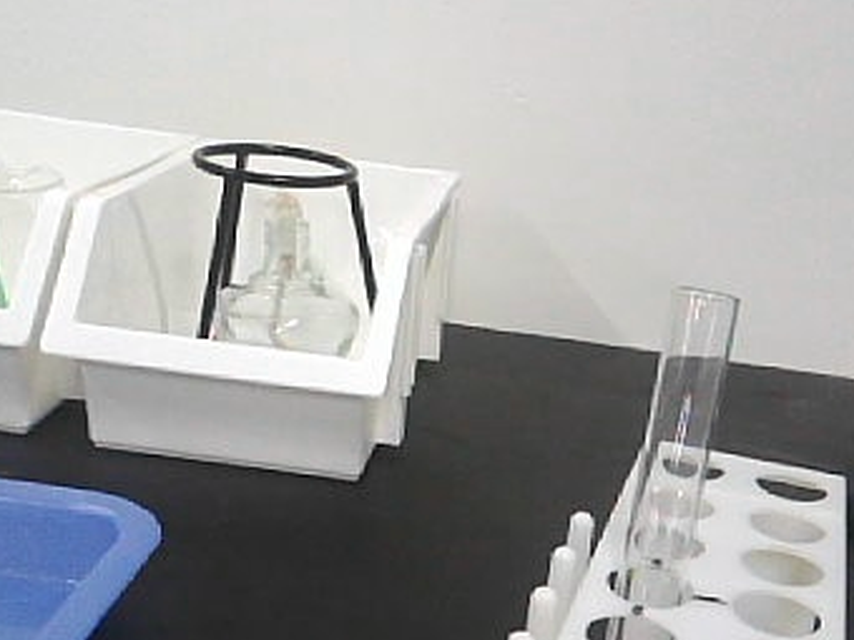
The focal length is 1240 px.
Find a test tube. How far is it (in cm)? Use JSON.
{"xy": [691, 367], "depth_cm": 35.5}
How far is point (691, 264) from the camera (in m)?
0.81
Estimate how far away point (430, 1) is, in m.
0.76
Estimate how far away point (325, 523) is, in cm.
54.7
